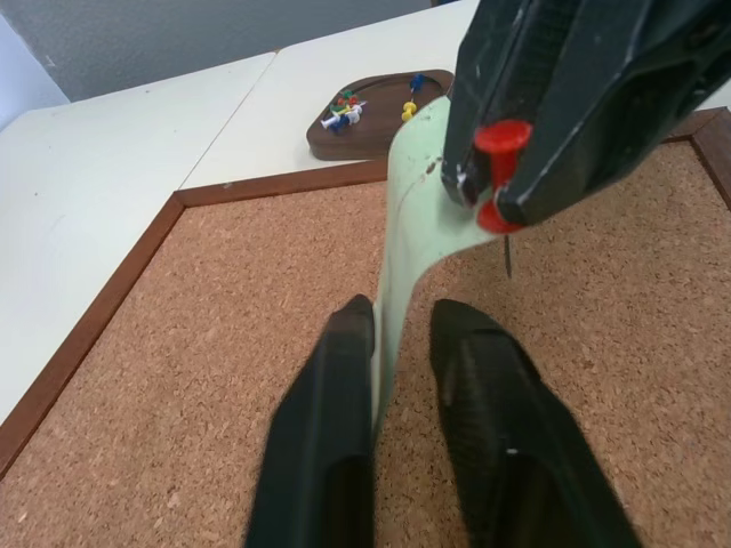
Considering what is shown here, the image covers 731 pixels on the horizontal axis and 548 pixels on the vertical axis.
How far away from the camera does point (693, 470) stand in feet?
0.353

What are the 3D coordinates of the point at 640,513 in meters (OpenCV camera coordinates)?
(0.064, 0.056, 0.105)

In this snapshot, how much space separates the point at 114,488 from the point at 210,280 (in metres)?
0.096

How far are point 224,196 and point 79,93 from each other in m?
0.626

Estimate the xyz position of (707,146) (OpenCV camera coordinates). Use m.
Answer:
(0.137, -0.053, 0.181)

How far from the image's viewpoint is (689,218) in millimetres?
161

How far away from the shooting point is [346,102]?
1.019ft

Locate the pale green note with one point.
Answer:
(406, 228)

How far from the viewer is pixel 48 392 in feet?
0.617

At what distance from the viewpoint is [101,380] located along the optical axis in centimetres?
18.7

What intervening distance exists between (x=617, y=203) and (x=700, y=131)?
5.5 centimetres

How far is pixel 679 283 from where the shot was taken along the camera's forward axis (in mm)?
144

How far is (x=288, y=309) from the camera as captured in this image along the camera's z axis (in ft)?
0.607

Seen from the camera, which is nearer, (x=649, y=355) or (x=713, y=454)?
(x=713, y=454)

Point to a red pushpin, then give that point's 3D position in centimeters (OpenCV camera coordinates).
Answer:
(501, 142), at (1.7, -1.7, 5.7)

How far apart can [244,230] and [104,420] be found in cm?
11.0

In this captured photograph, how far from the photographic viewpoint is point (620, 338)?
13.6cm

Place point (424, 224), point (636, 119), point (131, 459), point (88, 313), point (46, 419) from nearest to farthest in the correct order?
1. point (636, 119)
2. point (424, 224)
3. point (131, 459)
4. point (46, 419)
5. point (88, 313)

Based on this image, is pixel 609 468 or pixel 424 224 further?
pixel 609 468
